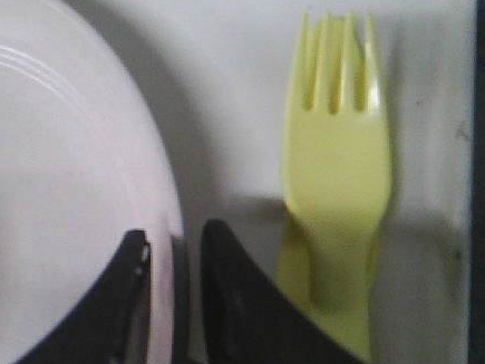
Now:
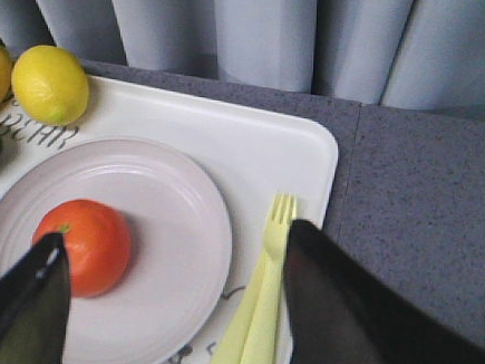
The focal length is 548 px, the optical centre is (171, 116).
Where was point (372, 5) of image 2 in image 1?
out of view
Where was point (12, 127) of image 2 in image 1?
out of view
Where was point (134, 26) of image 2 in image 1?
out of view
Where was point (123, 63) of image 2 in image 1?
out of view
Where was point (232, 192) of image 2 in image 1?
[181, 50]
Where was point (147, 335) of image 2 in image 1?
out of view
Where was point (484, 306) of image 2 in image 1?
out of view
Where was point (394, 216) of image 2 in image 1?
out of view
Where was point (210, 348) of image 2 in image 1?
out of view
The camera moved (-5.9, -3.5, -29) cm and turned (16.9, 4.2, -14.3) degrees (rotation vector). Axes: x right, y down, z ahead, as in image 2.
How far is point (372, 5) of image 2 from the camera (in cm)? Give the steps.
In image 1: out of view, so can't triangulate
Depth ≈ 40.8 cm
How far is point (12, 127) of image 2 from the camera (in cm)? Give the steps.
In image 1: out of view, so can't triangulate
Depth ≈ 52.0 cm
